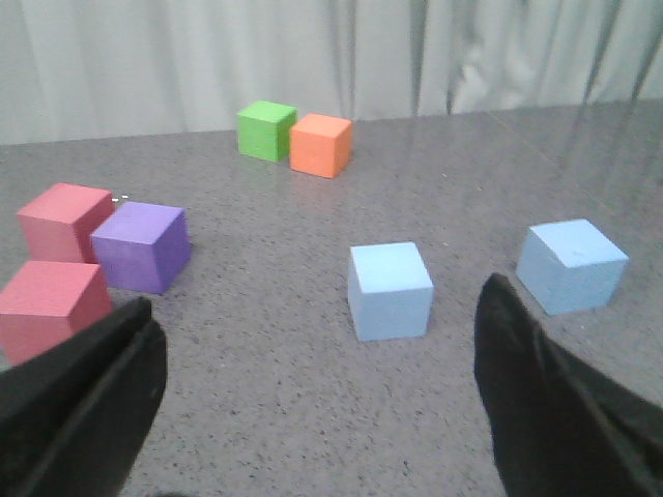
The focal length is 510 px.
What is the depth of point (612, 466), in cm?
6.7
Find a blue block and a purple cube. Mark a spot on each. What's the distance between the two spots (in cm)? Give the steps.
Blue block: at (570, 266), depth ≈ 43.0 cm
Purple cube: at (141, 242), depth ≈ 44.2 cm
Difference across the image ≈ 36.6 cm
Depth difference = 44.2 - 43.0 = 1.2 cm
Distance = √(difference across the image² + depth difference²) = √(36.6² + 1.2²) = 36.6 cm
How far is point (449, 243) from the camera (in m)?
0.549
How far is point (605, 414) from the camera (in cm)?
7.1
